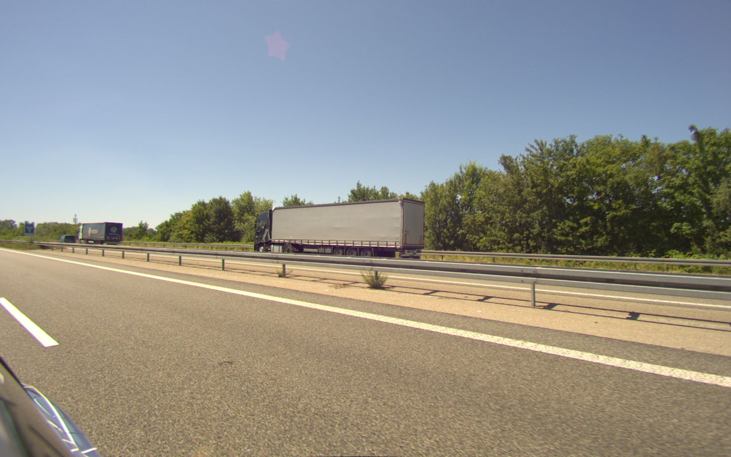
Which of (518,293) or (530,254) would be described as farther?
(530,254)

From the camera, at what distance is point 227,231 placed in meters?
61.8

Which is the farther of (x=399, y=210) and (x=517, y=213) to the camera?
(x=517, y=213)

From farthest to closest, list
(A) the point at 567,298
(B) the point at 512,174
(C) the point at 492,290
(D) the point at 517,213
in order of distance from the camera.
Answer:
(B) the point at 512,174 → (D) the point at 517,213 → (C) the point at 492,290 → (A) the point at 567,298

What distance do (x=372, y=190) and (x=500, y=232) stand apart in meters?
15.1

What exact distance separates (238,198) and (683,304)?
6223 centimetres

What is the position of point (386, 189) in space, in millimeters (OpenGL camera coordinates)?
(2870, 3975, -41470)

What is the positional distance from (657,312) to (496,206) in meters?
23.4

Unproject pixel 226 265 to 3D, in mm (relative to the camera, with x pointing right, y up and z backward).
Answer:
(-6182, -1709, -17642)

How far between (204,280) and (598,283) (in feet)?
32.8

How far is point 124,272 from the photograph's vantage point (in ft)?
46.7

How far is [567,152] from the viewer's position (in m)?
27.6

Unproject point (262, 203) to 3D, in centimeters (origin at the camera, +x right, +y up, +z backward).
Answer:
(-1585, 366, -6190)

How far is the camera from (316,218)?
2877 centimetres

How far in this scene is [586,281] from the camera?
654 centimetres

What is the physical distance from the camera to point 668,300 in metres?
7.84

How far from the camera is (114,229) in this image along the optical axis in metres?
63.1

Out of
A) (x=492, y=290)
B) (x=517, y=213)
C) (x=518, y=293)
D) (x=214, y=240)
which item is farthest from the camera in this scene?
(x=214, y=240)

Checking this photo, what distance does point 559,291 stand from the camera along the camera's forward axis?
9178mm

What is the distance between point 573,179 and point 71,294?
91.3 ft

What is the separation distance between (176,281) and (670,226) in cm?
2773

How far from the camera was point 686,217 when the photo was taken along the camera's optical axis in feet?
76.3

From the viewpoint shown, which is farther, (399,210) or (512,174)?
(512,174)
